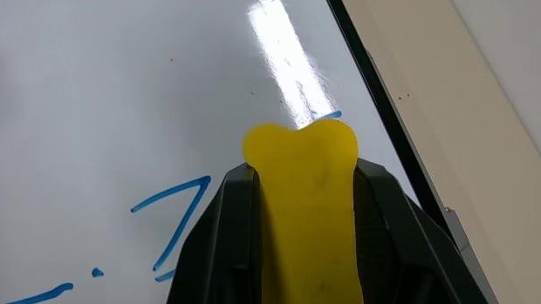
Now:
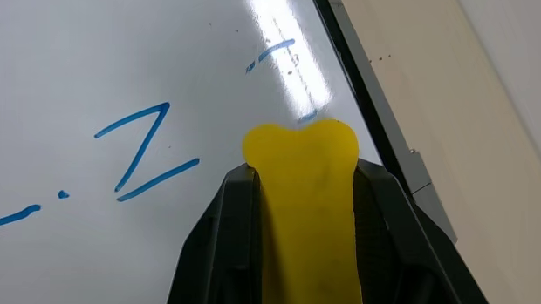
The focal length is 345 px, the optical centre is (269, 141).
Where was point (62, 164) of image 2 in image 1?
[97, 239]
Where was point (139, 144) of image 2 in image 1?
[178, 219]
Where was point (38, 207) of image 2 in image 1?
[71, 286]
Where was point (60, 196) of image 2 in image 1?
[94, 274]
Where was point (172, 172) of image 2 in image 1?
hidden
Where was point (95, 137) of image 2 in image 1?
[132, 211]
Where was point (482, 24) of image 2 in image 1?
[500, 62]
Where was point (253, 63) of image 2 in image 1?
hidden
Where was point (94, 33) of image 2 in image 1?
[132, 100]
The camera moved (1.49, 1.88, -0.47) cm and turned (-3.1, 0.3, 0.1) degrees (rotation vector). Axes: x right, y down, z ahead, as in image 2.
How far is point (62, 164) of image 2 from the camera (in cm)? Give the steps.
Same point in image 1: (97, 239)
Lens distortion: small
With the camera's turn undone = (97, 239) rotated by (3.1, -0.3, -0.1) degrees = (97, 220)
Parallax in y = 220 - 164 = 56 px
Pixels from centre = 220 - 141 = 79 px
Depth = (focal length * move down - pixels from centre * move ahead) / parallax = (345 * 1.88 - 79 * (-0.47)) / 56 = (648.6 - (-37.13)) / 56 = 685.73 / 56 = 12.2 cm
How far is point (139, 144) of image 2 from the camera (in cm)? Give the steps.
Same point in image 1: (178, 219)
Lens distortion: small
With the camera's turn undone = (178, 219) rotated by (3.1, -0.3, -0.1) degrees = (177, 200)
Parallax in y = 200 - 144 = 56 px
Pixels from centre = 200 - 141 = 59 px
Depth = (focal length * move down - pixels from centre * move ahead) / parallax = (345 * 1.88 - 59 * (-0.47)) / 56 = (648.6 - (-27.73)) / 56 = 676.33 / 56 = 12.1 cm
